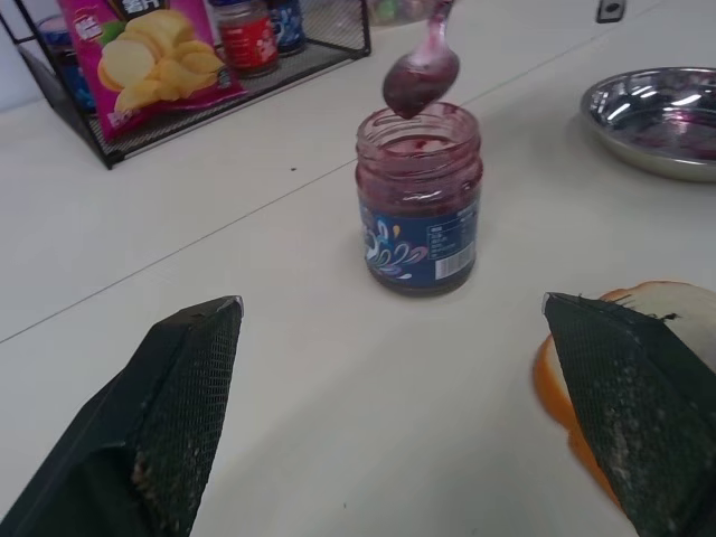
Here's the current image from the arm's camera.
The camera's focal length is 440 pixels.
So how far away from us is the steel dish near column 660, row 118 in this picture? Tell me briefly. -> Maybe 315 mm.
Farther one, the point at column 143, row 361 or the point at column 329, row 425? Tell me briefly. -> The point at column 329, row 425, by depth.
Tell me how far it is between the point at column 651, row 184 and the steel dish near column 660, row 118. Tell me briefly. -> About 86 mm apart.
I'm trying to tell which is farther from the camera, the point at column 433, row 484 or the point at column 181, row 129. Tell me briefly. -> The farther one is the point at column 181, row 129.
The point at column 412, row 94: less than 100 mm from camera? (yes/no) -> no
How far away from the viewer does the point at column 427, row 499 sit? Tell me briefly. -> The point at column 427, row 499 sits about 153 mm away.
